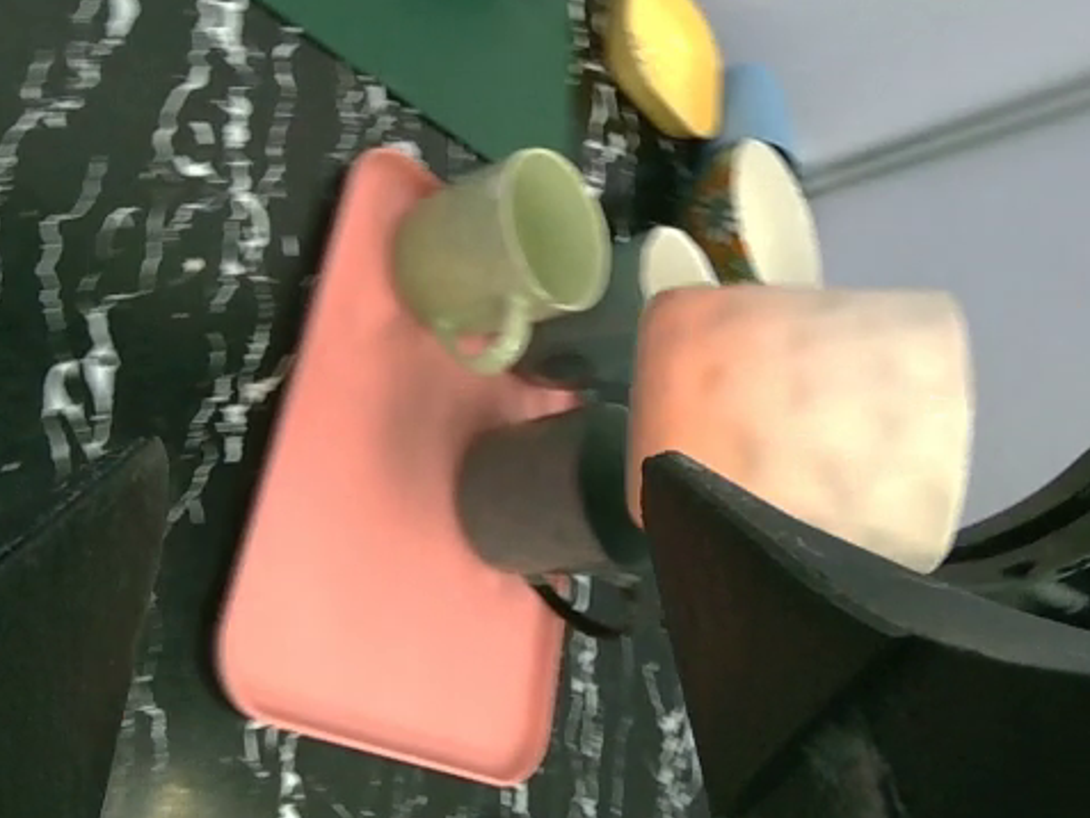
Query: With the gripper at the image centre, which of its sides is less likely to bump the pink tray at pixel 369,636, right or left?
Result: right
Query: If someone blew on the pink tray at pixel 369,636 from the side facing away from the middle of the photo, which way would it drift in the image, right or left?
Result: right
